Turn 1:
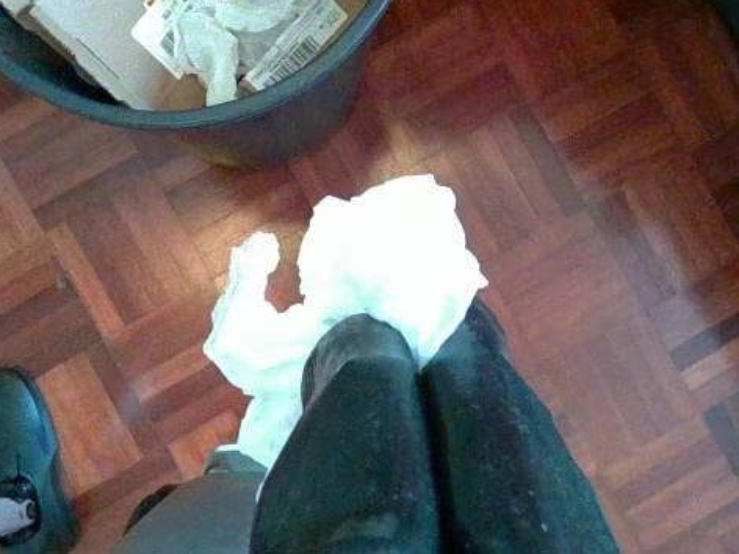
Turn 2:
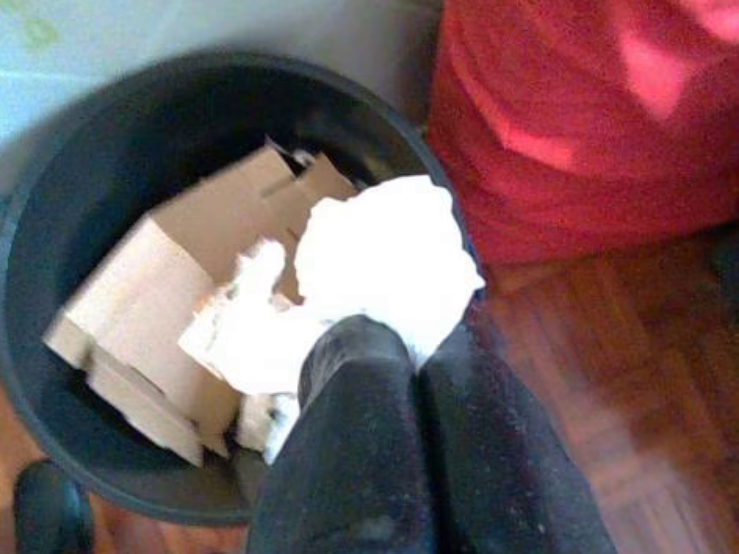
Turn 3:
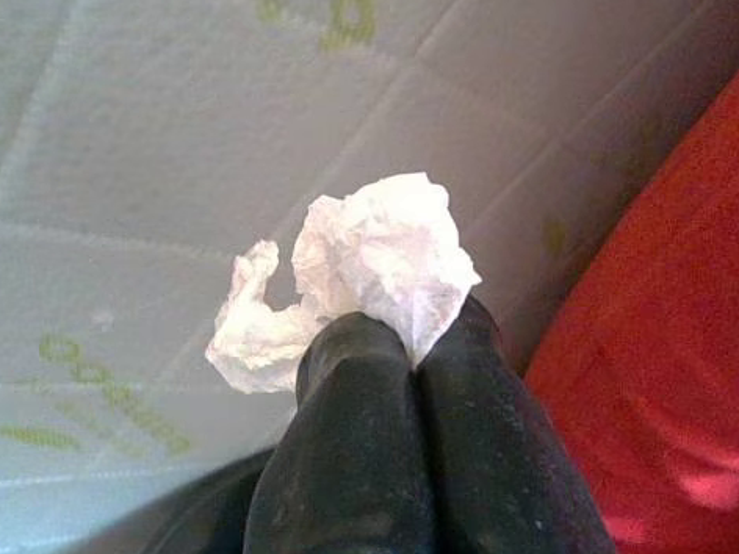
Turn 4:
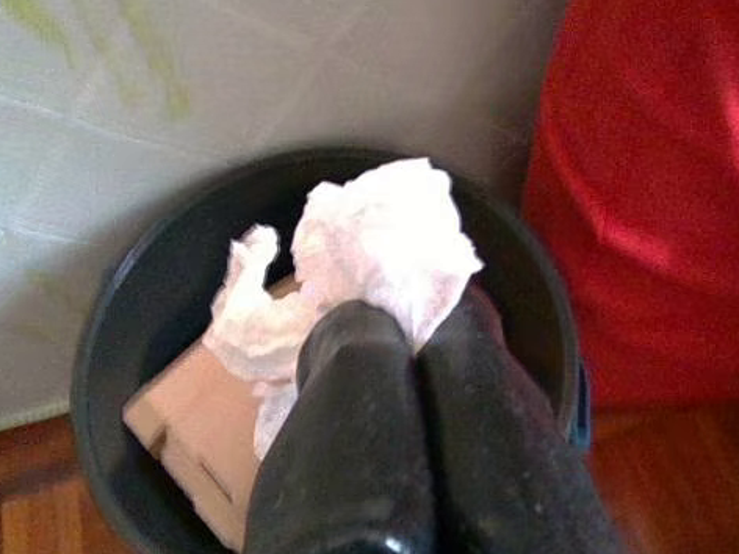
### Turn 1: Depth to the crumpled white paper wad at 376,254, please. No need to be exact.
0.09 m

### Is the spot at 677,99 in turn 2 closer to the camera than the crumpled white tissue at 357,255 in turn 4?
no

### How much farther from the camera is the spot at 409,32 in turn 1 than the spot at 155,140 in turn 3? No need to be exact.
0.44 m

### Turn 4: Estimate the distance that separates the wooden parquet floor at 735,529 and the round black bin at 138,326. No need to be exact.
0.54 m

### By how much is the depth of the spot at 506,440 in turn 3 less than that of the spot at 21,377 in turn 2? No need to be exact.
0.34 m

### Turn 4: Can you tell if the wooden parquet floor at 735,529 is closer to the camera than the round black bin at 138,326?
no

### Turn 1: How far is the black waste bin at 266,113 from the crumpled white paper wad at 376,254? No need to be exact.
0.32 m

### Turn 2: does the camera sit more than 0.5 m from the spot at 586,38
no

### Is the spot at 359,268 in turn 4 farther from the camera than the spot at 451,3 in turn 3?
no

